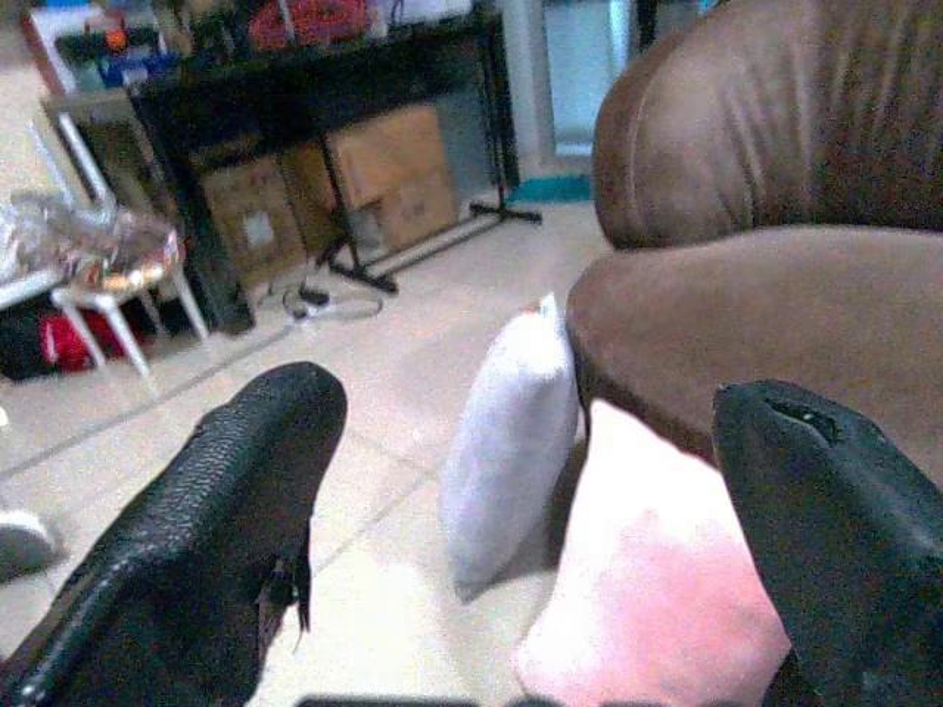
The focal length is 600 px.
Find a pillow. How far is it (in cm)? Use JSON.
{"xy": [516, 435], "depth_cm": 79.2}
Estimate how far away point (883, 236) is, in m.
0.840
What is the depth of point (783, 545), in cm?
8.2
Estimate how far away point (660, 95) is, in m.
0.868
